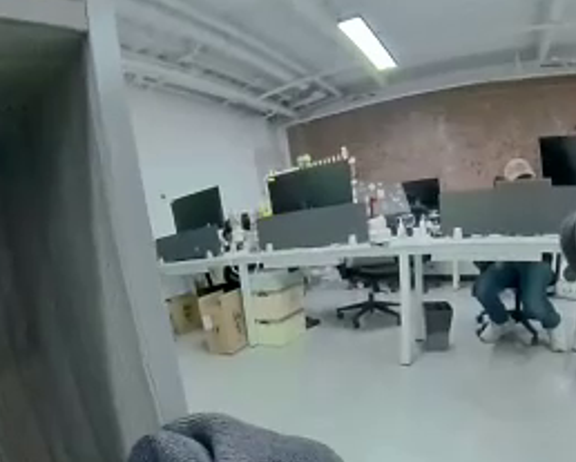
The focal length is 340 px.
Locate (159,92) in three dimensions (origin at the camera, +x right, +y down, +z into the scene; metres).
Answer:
(-1.278, -1.515, 3.445)

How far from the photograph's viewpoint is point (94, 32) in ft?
0.32

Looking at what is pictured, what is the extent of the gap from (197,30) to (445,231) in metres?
2.70

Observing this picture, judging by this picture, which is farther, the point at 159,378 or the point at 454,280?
the point at 454,280

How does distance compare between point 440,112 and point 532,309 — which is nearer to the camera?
point 532,309

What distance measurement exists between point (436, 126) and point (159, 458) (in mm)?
5064

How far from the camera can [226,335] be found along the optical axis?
100.49 inches

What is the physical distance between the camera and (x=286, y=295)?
2.68 m

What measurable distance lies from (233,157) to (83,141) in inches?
170.43

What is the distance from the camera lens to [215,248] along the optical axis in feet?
9.36

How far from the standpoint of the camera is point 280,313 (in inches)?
102.07

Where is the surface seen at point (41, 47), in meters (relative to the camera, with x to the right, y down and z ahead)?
(-0.075, -0.066, 0.092)

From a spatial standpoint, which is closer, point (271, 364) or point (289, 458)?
point (289, 458)

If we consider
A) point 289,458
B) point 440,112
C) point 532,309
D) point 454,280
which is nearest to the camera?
point 289,458

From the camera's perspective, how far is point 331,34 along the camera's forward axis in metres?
3.44

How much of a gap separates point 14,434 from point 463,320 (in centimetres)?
325.6

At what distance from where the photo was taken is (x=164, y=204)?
10.845 ft

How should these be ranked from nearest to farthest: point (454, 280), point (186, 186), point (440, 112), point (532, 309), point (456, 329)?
point (532, 309) → point (456, 329) → point (186, 186) → point (454, 280) → point (440, 112)

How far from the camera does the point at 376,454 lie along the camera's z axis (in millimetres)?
1291

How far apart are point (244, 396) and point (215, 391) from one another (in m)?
0.22

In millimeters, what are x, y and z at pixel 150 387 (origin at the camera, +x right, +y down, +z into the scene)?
(-48, 54, 103)

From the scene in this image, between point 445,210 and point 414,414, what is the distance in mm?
1118

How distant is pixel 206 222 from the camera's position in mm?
3025
